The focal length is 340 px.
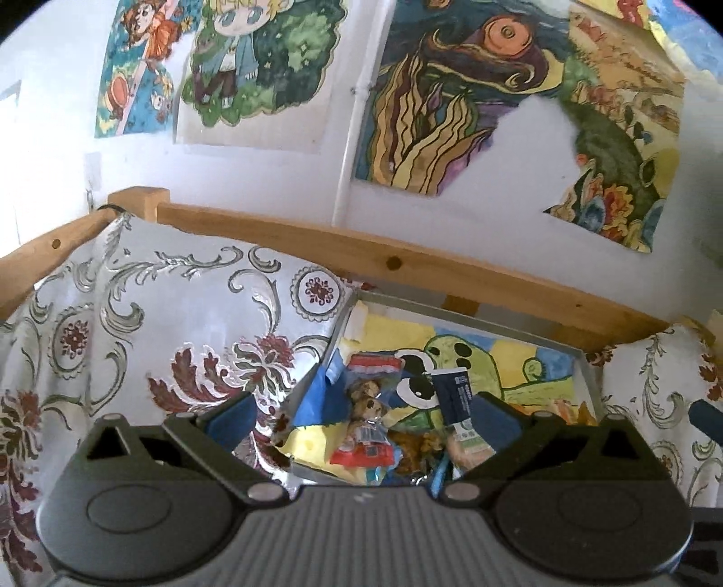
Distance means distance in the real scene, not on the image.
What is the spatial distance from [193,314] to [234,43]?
0.43 meters

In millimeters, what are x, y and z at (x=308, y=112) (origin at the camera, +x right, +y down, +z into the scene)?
(-80, -287, 413)

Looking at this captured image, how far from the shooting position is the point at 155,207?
0.44 metres

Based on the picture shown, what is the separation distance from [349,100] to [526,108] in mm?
252

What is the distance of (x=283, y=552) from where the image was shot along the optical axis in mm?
42

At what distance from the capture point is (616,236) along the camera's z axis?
1.414ft

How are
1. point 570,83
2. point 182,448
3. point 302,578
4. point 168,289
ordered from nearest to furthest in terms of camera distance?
point 302,578 → point 182,448 → point 168,289 → point 570,83

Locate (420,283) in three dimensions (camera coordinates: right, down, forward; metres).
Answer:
(0.076, -0.040, 0.447)

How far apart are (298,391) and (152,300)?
0.17 metres

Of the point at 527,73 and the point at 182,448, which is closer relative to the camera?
the point at 182,448

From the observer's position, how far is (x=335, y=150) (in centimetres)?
43.7

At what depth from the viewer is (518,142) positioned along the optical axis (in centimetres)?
39.8

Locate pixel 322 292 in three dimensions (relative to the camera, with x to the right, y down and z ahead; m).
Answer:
(-0.048, -0.024, 0.382)

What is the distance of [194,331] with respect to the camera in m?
0.29

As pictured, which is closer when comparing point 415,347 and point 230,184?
point 415,347

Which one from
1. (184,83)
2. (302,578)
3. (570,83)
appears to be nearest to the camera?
(302,578)

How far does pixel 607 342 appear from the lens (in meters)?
0.44

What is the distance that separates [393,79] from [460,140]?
128mm

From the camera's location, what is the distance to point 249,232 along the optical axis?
43.4cm

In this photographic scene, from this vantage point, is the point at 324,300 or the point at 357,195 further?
the point at 357,195

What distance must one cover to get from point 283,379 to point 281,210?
11.43 inches

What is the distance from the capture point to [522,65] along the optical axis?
33.8 centimetres

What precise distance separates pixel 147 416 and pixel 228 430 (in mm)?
194
